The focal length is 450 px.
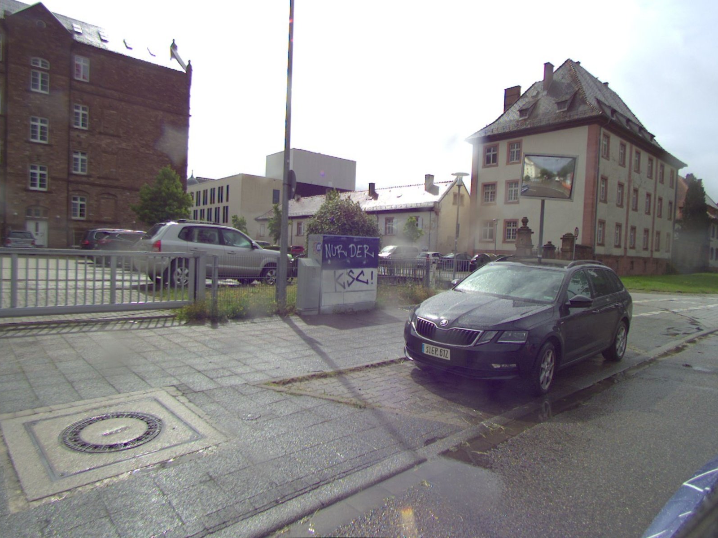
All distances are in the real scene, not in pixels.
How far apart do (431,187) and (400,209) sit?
4.17 metres

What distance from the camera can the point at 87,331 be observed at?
6.29m

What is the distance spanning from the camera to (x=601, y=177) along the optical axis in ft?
114

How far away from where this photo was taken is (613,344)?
6.76m

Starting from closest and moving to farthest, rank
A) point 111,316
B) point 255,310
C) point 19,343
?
1. point 19,343
2. point 111,316
3. point 255,310

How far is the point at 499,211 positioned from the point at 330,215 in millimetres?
30309

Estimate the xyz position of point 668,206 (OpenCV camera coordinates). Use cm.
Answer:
(3160, -616, 4705)

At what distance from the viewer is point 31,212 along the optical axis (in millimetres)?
35084

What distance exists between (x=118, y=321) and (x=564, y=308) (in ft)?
21.8

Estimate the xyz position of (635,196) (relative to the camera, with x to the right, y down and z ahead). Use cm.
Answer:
(2409, -613, 4003)

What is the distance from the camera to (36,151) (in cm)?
3489

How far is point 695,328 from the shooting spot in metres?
10.4

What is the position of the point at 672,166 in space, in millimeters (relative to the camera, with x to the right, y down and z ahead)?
(32152, -10202, 47182)

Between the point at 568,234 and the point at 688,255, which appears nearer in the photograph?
the point at 568,234

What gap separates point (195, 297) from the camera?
828 cm

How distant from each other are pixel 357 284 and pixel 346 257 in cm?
70

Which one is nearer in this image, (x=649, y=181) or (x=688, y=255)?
(x=649, y=181)

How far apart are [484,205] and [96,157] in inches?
1373

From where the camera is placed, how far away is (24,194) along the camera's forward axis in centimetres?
3452

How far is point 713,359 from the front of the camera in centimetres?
722

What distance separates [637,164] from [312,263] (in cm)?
4129

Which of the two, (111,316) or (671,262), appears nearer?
(111,316)

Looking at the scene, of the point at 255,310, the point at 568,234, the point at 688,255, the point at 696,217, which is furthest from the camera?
the point at 696,217
